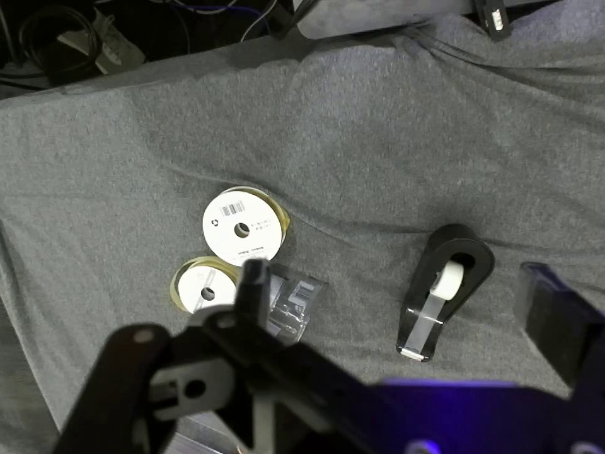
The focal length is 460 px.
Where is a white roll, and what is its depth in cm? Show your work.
Position in the image: (446, 285)
Opposite edges: (440, 297), (458, 263)
Apparent span = √((458 − 440)² + (297 − 263)²) = 38 px
Real span ≈ 4.3 cm
Distance from the camera = focal length × real span / apparent span = 460 × 4.3 / 38 = 52.1 cm
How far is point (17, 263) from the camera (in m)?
0.68
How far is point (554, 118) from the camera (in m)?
0.47
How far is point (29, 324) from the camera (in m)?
0.73
